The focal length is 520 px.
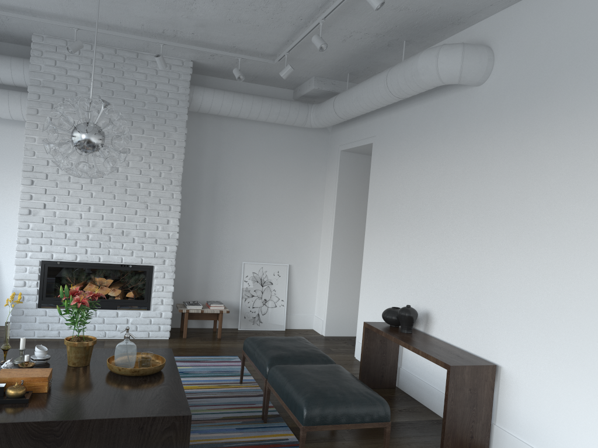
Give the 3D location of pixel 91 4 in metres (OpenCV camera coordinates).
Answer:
(-1.80, -1.91, 4.50)

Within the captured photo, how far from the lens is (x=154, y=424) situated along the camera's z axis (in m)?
2.78

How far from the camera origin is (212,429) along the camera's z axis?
11.8 feet

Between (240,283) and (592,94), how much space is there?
4766 mm

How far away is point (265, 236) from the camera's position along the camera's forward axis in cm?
690

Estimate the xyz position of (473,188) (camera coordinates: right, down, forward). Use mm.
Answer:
(1375, -283, 4085)

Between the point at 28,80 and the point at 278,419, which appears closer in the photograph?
the point at 278,419

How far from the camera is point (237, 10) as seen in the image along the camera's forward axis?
4.36 meters

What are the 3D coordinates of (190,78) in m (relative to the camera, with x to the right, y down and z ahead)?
(-1.25, -1.67, 5.93)

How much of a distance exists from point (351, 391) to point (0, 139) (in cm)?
497

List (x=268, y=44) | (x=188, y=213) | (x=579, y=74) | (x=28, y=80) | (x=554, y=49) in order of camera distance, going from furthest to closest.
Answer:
1. (x=188, y=213)
2. (x=28, y=80)
3. (x=268, y=44)
4. (x=554, y=49)
5. (x=579, y=74)

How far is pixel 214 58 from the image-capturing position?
227 inches

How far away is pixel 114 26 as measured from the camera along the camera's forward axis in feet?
16.4

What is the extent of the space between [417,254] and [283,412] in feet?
6.08

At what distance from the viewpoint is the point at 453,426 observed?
3.53 meters

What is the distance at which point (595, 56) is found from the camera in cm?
308

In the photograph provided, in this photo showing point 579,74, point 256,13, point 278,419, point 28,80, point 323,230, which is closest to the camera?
point 579,74

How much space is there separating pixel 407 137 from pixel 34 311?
4296mm

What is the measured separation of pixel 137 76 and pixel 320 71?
81.0 inches

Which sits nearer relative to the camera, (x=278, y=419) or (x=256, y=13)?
(x=278, y=419)

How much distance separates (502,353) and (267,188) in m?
3.98

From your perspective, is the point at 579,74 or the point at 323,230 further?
the point at 323,230

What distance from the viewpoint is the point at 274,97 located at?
686 cm
